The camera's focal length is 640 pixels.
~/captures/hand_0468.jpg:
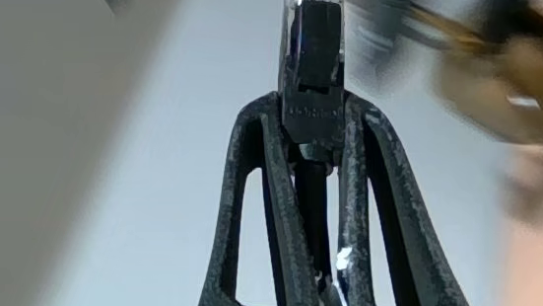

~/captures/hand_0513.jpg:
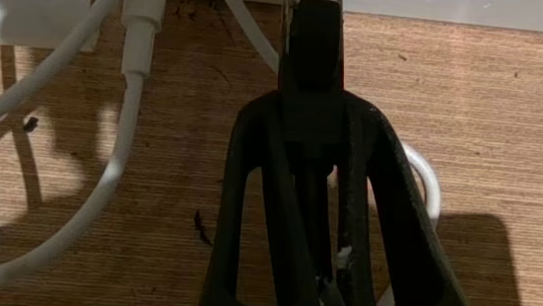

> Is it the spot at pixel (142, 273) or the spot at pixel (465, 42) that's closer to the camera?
The spot at pixel (142, 273)
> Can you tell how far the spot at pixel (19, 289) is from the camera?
12.3 cm
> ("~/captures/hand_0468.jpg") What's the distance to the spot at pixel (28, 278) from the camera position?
43.1 cm
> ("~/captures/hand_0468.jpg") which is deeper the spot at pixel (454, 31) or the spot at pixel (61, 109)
The spot at pixel (454, 31)
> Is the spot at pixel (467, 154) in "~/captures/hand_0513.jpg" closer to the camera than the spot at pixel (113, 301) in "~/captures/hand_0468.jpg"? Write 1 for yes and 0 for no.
1
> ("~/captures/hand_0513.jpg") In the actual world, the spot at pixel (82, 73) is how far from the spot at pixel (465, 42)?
8.8 cm
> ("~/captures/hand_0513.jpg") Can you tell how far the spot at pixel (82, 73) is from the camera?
13.7 cm
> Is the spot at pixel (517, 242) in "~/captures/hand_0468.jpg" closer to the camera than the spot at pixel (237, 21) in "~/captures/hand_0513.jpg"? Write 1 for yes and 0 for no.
0
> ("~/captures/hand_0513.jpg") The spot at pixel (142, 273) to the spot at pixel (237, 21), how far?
5.5 cm
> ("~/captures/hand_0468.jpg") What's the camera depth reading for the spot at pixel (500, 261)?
63.8 cm
